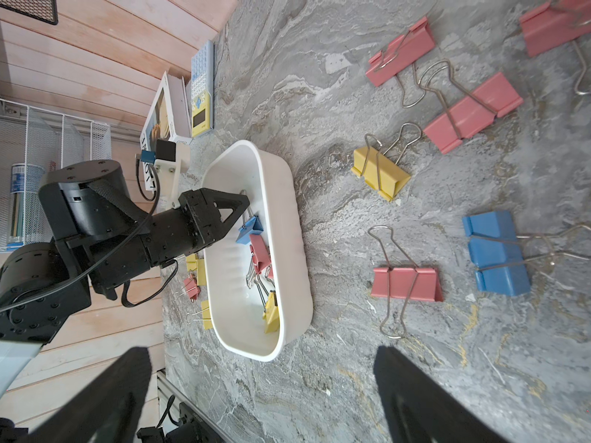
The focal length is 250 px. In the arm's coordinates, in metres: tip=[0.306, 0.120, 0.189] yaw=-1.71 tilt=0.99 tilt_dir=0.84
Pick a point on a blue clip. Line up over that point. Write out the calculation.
Blue clip: pixel (494, 245)
Spot straight below the gripper: (425, 291)
Error right in the image ~ 0.040 m
Error up in the image ~ 0.036 m
Image right, in the arm's axes = (cos(yaw), sin(yaw)) = (cos(-1.71), sin(-1.71)) = (-0.139, -0.990)
Image up, in the arm's axes = (-sin(yaw), cos(yaw)) = (0.990, -0.139)
Move = error right * image right + error up * image up = 0.040 * (-0.139, -0.990) + 0.036 * (0.990, -0.139) = (0.030, -0.045) m
Target = tip + move = (0.306, 0.120) + (0.030, -0.045) = (0.336, 0.075) m
Distance to move = sqrt(0.030**2 + (-0.045)**2) = 0.054 m
Already lined up (within 0.02 m)? 0.054 >= 0.02, so no
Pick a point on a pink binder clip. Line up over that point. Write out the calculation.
Pink binder clip: pixel (407, 283)
Spot straight below the gripper: (425, 291)
Error right in the image ~ -0.014 m
Error up in the image ~ 0.002 m
Image right, in the arm's axes = (cos(yaw), sin(yaw)) = (cos(-1.71), sin(-1.71)) = (-0.139, -0.990)
Image up, in the arm's axes = (-sin(yaw), cos(yaw)) = (0.990, -0.139)
Move = error right * image right + error up * image up = -0.014 * (-0.139, -0.990) + 0.002 * (0.990, -0.139) = (0.004, 0.014) m
Target = tip + move = (0.306, 0.120) + (0.004, 0.014) = (0.310, 0.134) m
Distance to move = sqrt(0.004**2 + 0.014**2) = 0.015 m
Already lined up (within 0.02 m)? 0.015 < 0.02, so yes
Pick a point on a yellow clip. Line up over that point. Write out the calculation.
Yellow clip: pixel (269, 317)
Spot straight below the gripper: (425, 291)
Error right in the image ~ -0.181 m
Error up in the image ~ -0.069 m
Image right, in the arm's axes = (cos(yaw), sin(yaw)) = (cos(-1.71), sin(-1.71)) = (-0.139, -0.990)
Image up, in the arm's axes = (-sin(yaw), cos(yaw)) = (0.990, -0.139)
Move = error right * image right + error up * image up = -0.181 * (-0.139, -0.990) + (-0.069) * (0.990, -0.139) = (-0.043, 0.189) m
Target = tip + move = (0.306, 0.120) + (-0.043, 0.189) = (0.263, 0.309) m
Distance to move = sqrt((-0.043)**2 + 0.189**2) = 0.194 m
Already lined up (within 0.02 m)? 0.194 >= 0.02, so no
